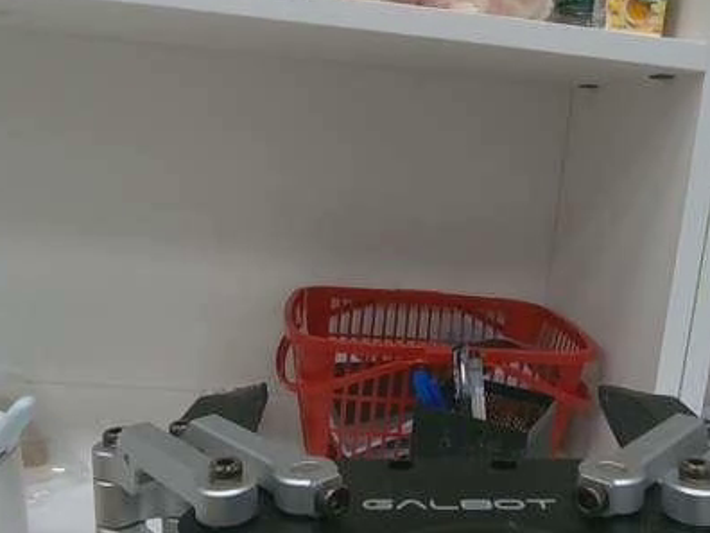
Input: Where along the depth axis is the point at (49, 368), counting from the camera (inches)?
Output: 26.3 in.
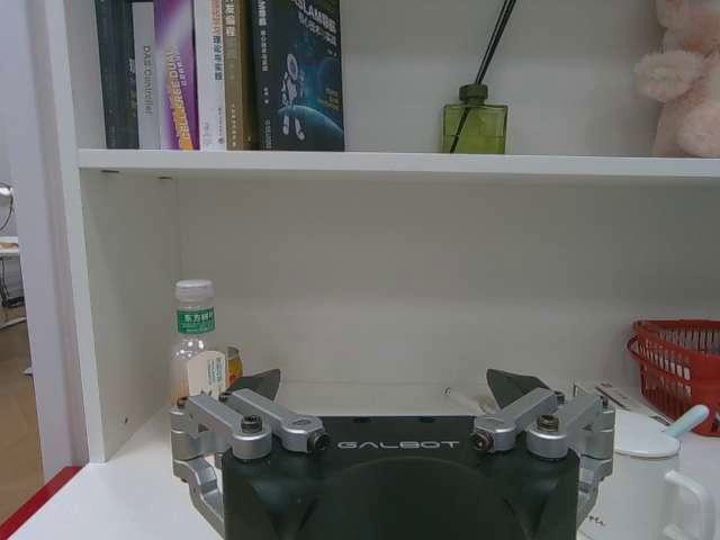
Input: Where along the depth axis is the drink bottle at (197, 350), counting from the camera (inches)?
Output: 18.8 in.
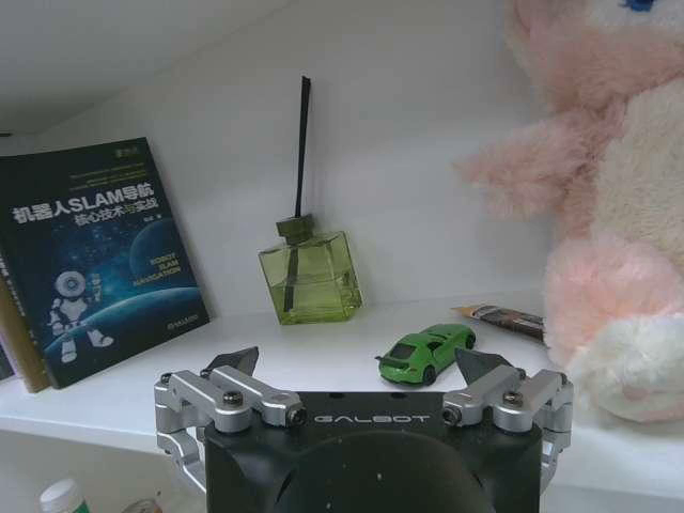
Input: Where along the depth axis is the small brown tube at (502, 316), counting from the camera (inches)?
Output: 12.5 in.
